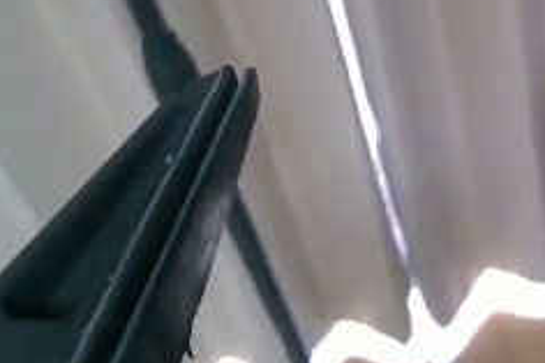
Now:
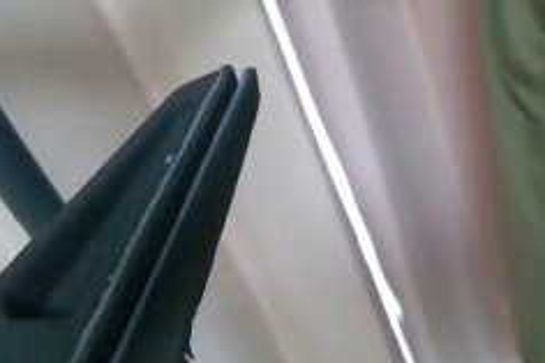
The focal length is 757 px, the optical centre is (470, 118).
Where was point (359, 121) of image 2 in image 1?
out of view
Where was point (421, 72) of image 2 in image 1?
out of view
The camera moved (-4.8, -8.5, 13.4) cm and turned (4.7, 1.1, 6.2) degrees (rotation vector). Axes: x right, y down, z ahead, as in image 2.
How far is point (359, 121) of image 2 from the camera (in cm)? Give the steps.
In image 1: out of view, so can't triangulate
Depth ~ 63.2 cm
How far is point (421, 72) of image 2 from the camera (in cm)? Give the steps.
In image 1: out of view, so can't triangulate
Depth ~ 64.0 cm
